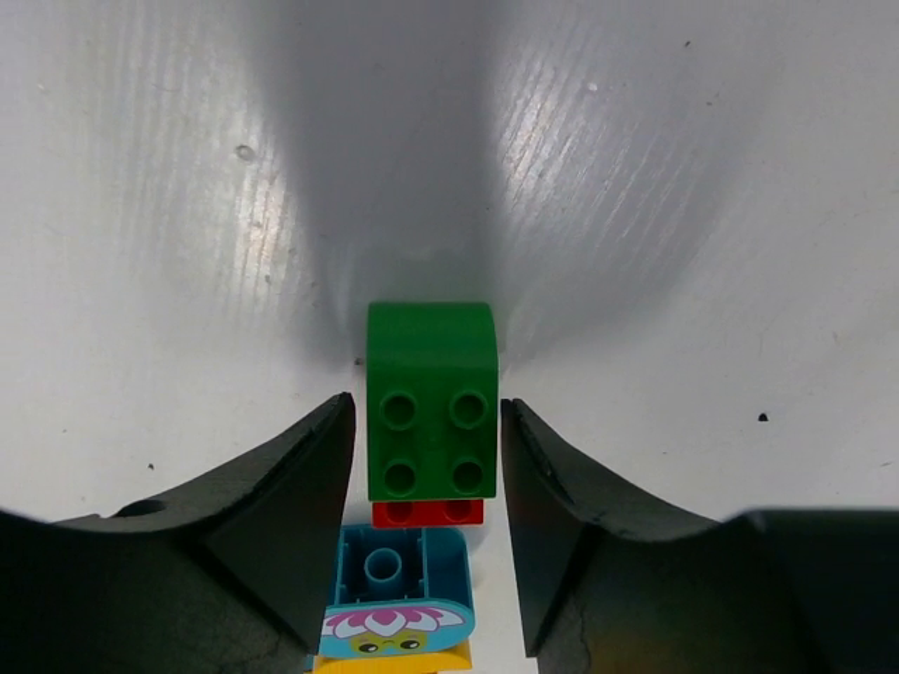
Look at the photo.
Q1. If the rule is 'grab the blue brick at (394, 569) unless it is farther from the camera than the green brick at (431, 400)', should the blue brick at (394, 569) be grabbed?
A1. no

Q2. Would the green brick at (431, 400) need a longer hook than the blue brick at (394, 569) to pull it in to the camera?
A2. no

